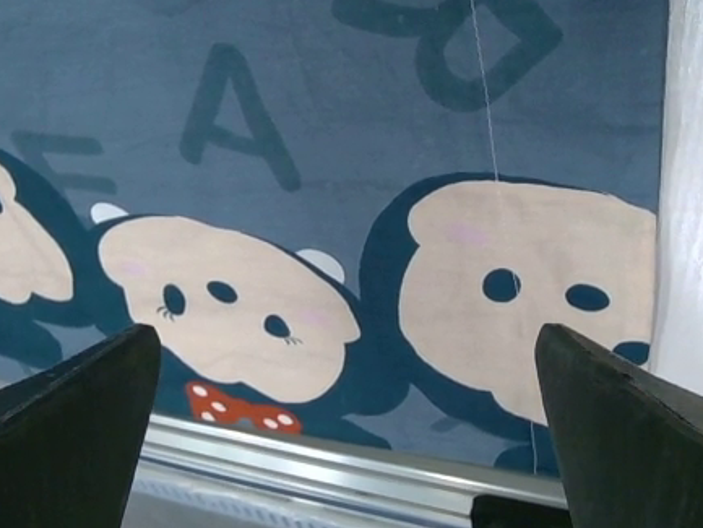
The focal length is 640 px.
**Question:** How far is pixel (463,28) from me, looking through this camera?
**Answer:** ~18.1 cm

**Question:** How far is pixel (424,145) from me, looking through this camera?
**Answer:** ~21.3 cm

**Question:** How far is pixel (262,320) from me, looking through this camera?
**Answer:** ~31.6 cm

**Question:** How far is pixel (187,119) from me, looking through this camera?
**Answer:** ~24.0 cm

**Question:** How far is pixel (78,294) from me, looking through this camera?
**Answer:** ~35.4 cm

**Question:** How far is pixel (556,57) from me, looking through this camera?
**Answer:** ~17.8 cm

